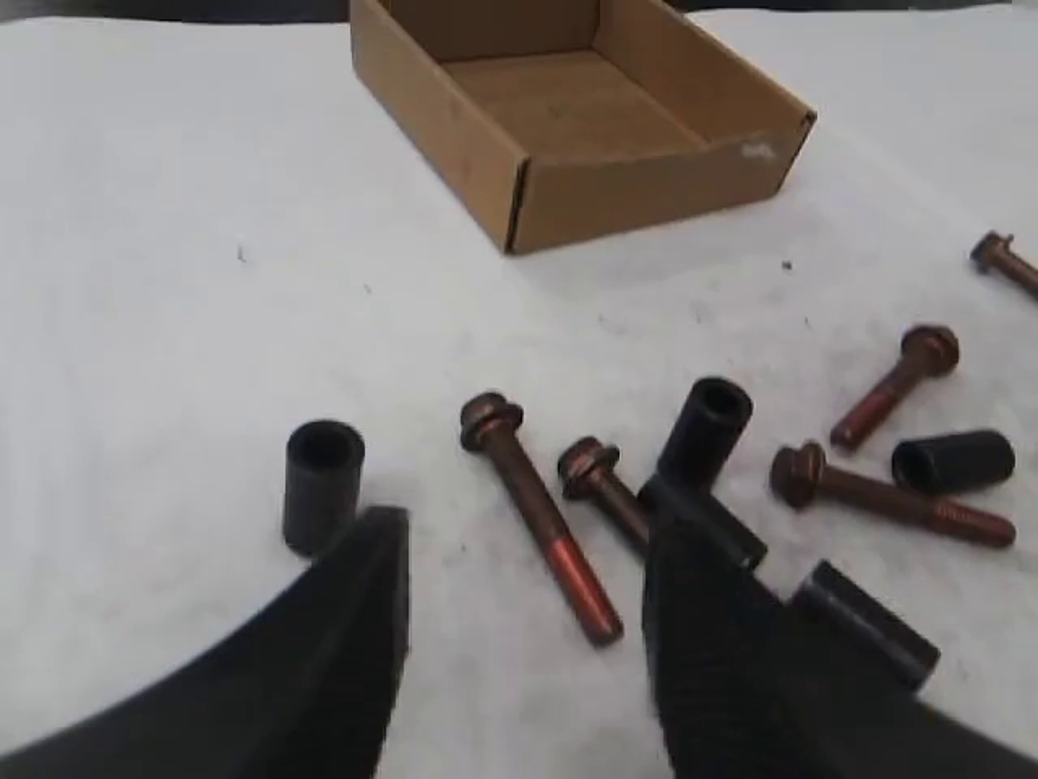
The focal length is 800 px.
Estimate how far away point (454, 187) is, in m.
0.32
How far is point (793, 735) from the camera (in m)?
0.07
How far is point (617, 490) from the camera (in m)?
0.21
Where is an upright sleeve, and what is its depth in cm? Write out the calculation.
Location: (321, 481)
Edges: (285, 487), (358, 491)
Apparent span = √((358 - 285)² + (491 - 487)²) = 73 px
Physical span ≈ 1.6 cm
Distance = focal length × physical span / apparent span = 800 × 1.6 / 73 = 17.5 cm
